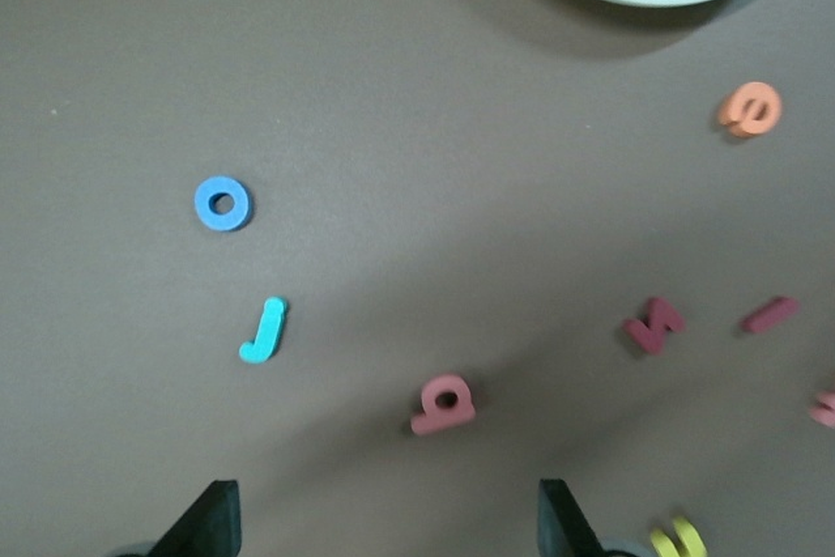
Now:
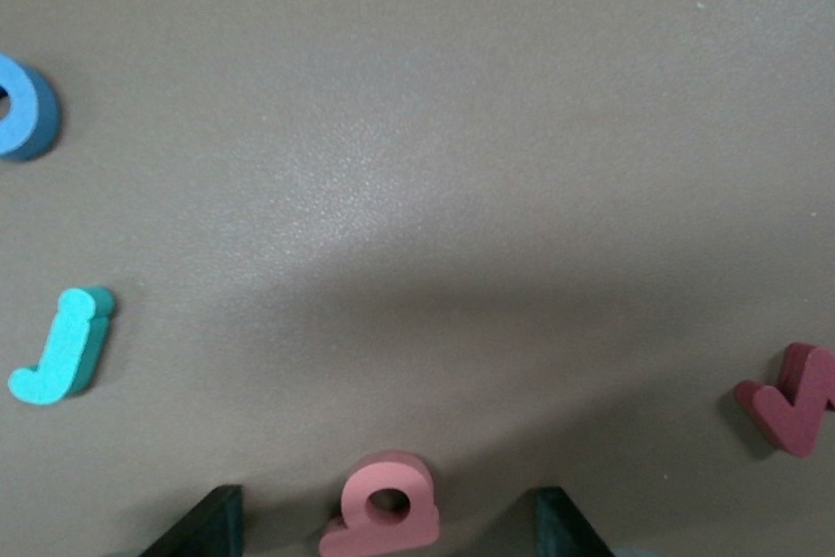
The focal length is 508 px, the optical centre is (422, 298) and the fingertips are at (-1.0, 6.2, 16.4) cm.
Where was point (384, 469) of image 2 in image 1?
[443, 381]
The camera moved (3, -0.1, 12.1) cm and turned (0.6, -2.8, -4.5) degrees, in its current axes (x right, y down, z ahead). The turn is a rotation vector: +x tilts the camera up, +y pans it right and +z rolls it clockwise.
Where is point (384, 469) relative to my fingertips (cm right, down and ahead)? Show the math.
Match in image 1: (443, 381)
Lens distortion: small
With the camera's turn undone = (443, 381) rotated by (-0.6, 2.8, 4.5) degrees = (461, 389)
Parallax in y = 389 - 469 = -80 px
Pixels from centre = 389 - 298 = 91 px
Depth = (focal length · move down - pixels from centre · move ahead) / parallax = (508 · (-0.1) - 91 · 12.1) / (-80) = (-50.8 - 1101.1) / (-80) = -1151.9 / (-80) = 14.4 cm
Right of the camera = (x - centre x) · depth / focal length = (384 - 422) · 14.4 / 508 = -1.1 cm
Down from the camera = (y - centre y) · depth / focal length = (469 - 298) · 14.4 / 508 = 4.8 cm
Offset = (right, down, depth) - fingertips = (-1.1, 4.8, 14.4) - (-1.0, 6.2, 16.4) = (-0.1, -1.4, -2.0) cm
Is that point where the fingertips would close? maybe
